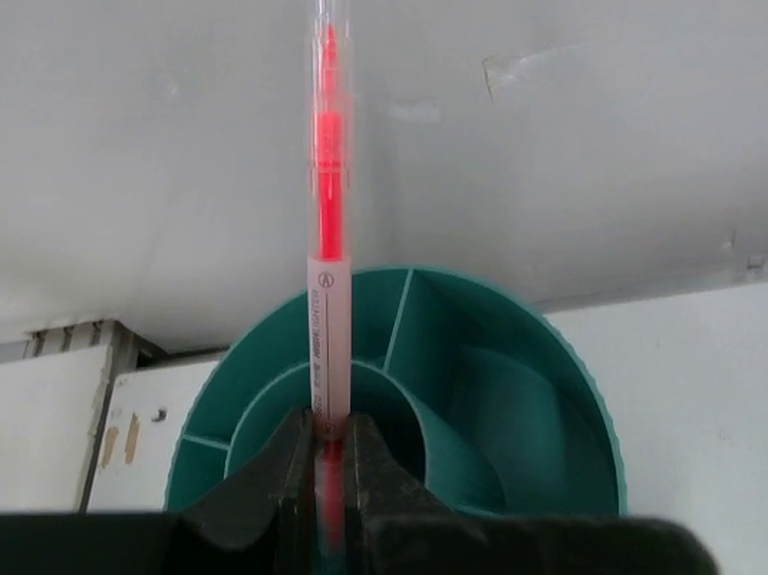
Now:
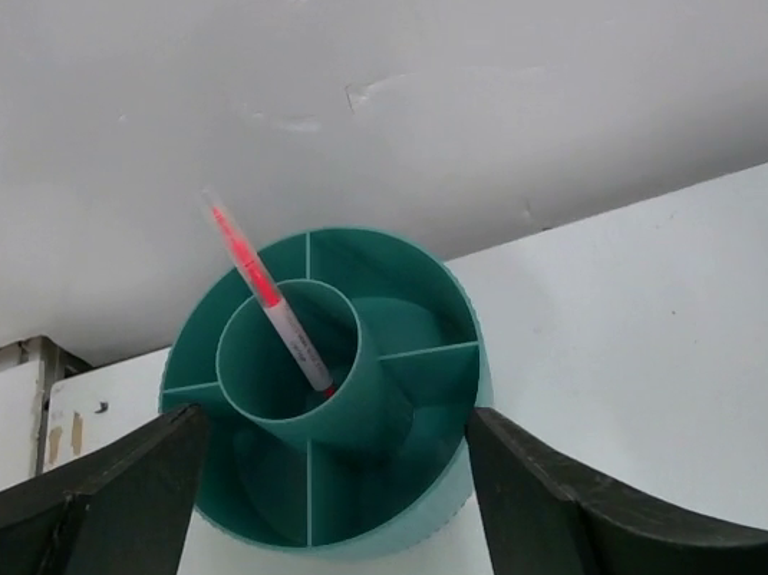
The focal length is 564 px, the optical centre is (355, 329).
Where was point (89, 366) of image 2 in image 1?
[164, 353]
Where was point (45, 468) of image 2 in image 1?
[97, 470]
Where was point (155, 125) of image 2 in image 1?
[223, 103]
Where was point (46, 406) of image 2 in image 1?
[108, 400]
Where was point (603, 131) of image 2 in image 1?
out of view
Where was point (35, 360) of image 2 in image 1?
[104, 345]
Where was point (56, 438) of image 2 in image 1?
[112, 439]
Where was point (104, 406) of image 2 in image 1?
[161, 414]
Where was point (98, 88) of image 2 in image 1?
[147, 53]
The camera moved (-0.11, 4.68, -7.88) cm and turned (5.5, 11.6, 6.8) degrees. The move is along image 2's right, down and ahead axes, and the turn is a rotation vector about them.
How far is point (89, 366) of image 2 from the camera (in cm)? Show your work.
Match in image 1: (164, 353)
Lens distortion: small
Corrected for the turn = (164, 353) rotated by (-5.5, -11.6, -6.8) degrees = (31, 445)
Parallax in y = 445 - 366 = 79 px
Pixels from centre = 445 - 329 = 116 px
Depth = (focal length * move down - pixels from centre * move ahead) / parallax = (564 * 4.68 - 116 * (-7.88)) / 79 = (2639.52 - (-914.08)) / 79 = 3553.6 / 79 = 45.0 cm
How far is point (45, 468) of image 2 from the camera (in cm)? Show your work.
Match in image 1: (97, 470)
Lens distortion: small
Corrected for the turn = (97, 470) rotated by (-5.5, -11.6, -6.8) degrees = (-44, 593)
Parallax in y = 593 - 468 = 125 px
Pixels from centre = 593 - 329 = 264 px
Depth = (focal length * move down - pixels from centre * move ahead) / parallax = (564 * 4.68 - 264 * (-7.88)) / 125 = (2639.52 - (-2080.32)) / 125 = 4719.84 / 125 = 37.8 cm
